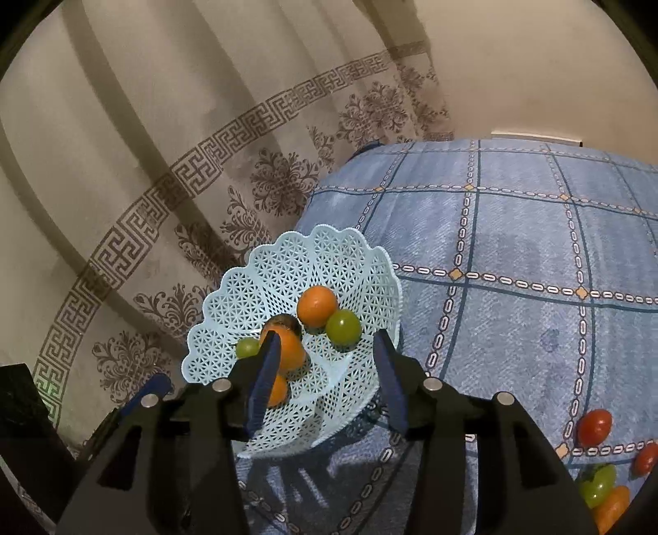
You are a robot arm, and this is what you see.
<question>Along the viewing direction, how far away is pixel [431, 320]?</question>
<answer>about 19.6cm</answer>
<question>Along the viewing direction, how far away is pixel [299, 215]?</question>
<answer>about 46.0cm</answer>
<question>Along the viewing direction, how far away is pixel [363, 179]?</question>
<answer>about 37.5cm</answer>
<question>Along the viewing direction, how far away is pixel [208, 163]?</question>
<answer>about 25.5cm</answer>
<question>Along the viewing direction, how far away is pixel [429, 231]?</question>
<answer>about 25.0cm</answer>
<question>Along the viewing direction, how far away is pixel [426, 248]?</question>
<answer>about 24.0cm</answer>
